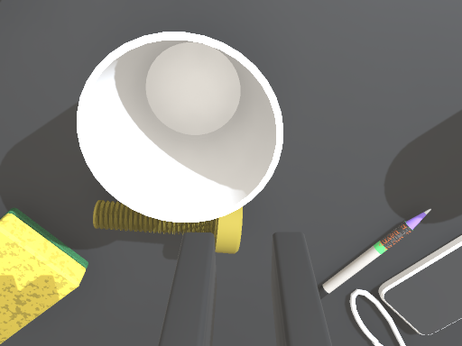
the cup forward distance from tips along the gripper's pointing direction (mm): 140
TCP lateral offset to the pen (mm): right 99
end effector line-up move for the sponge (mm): left 147 and down 108
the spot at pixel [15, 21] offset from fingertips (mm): left 129, up 57 and forward 139
